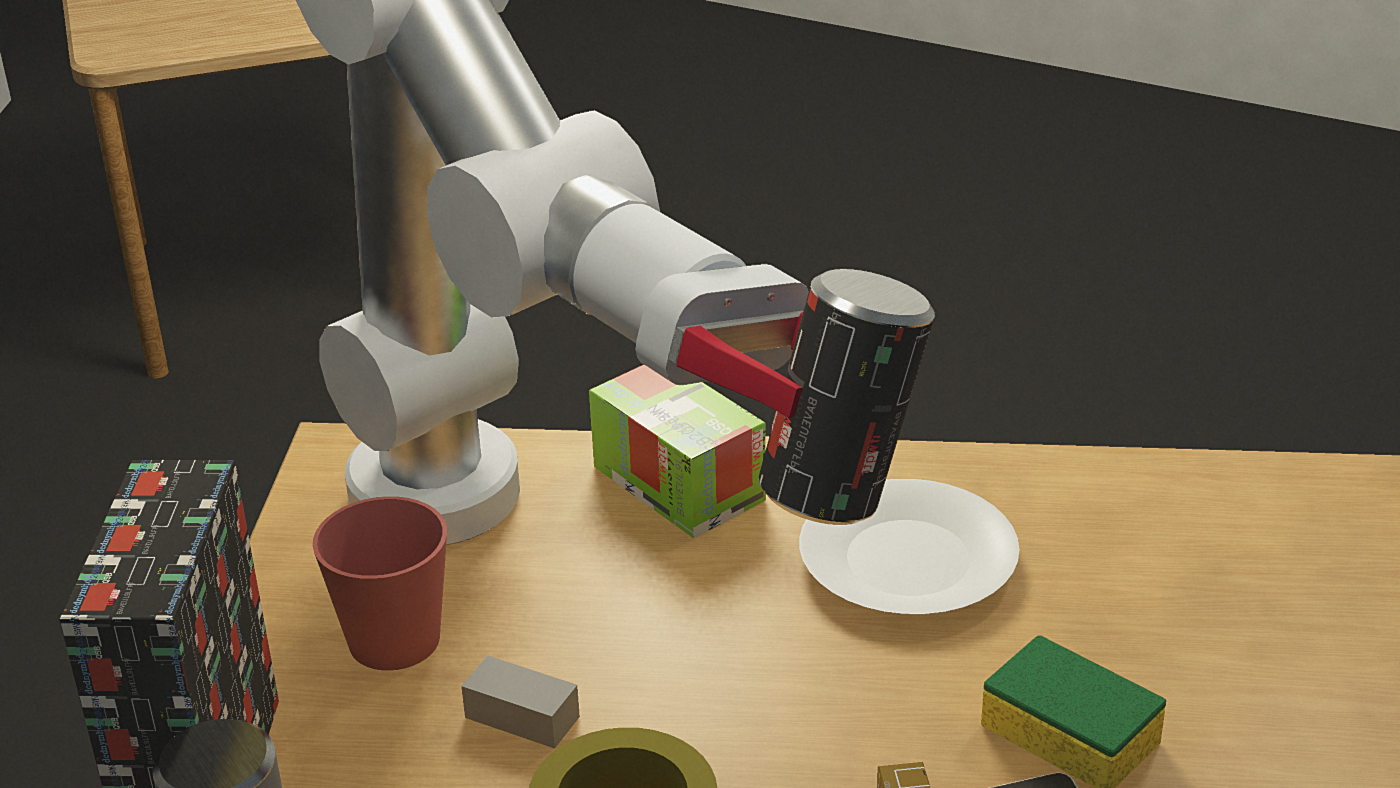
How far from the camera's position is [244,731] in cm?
113.5

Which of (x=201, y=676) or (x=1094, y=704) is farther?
(x=1094, y=704)

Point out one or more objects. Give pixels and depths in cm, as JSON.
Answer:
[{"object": "cup", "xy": [387, 603], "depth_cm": 131.4}]

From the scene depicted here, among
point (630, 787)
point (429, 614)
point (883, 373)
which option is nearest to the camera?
point (883, 373)

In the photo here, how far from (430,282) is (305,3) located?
0.676 feet

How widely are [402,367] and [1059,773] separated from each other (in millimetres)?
508

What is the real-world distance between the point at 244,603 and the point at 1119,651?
0.566 meters

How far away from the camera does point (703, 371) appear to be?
3.564ft

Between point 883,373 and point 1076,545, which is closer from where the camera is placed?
point 883,373

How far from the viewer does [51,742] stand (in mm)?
2209

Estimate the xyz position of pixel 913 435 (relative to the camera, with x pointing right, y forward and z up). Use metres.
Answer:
(0.275, 2.647, -0.054)

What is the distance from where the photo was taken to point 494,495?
1.466m

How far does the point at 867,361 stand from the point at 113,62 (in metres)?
1.772

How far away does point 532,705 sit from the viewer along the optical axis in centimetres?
128.6

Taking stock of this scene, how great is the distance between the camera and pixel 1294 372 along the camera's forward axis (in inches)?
108.19

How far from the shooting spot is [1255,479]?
151.1 cm

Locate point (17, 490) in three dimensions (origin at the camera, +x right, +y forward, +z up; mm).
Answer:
(-862, 2593, -122)

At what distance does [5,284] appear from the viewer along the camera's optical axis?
3.023 meters
